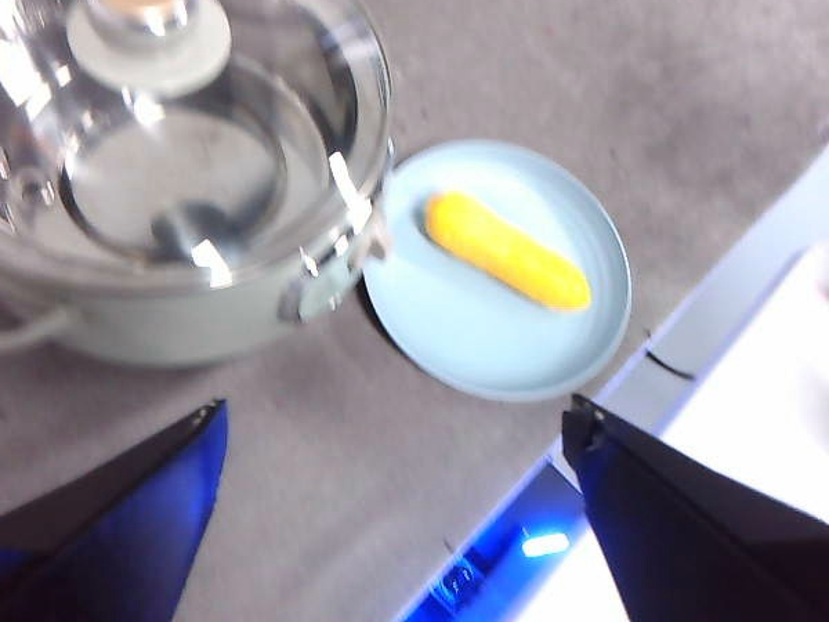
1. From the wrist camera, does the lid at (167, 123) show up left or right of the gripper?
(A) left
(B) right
A
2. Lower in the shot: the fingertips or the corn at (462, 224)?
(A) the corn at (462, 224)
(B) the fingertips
B
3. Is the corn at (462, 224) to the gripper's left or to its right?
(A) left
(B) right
B
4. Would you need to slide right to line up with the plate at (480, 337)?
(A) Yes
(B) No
A
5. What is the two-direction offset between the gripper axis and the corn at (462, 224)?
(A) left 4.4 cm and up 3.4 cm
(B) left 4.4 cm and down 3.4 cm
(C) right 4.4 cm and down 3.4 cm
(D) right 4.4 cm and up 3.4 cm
C
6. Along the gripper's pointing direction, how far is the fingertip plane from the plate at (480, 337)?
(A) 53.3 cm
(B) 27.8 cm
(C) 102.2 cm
B
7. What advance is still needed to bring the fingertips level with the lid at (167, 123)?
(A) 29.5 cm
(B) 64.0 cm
A
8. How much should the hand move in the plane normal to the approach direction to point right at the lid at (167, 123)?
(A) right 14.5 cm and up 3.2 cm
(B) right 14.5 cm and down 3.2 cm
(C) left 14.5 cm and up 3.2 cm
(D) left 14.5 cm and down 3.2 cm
C
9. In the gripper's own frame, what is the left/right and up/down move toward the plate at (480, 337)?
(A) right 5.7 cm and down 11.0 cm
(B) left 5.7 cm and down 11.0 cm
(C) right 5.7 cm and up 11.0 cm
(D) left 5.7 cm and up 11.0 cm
A
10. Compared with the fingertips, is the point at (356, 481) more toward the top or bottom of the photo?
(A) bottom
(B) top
A
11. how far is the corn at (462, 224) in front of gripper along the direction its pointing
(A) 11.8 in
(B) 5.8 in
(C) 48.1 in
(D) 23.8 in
A
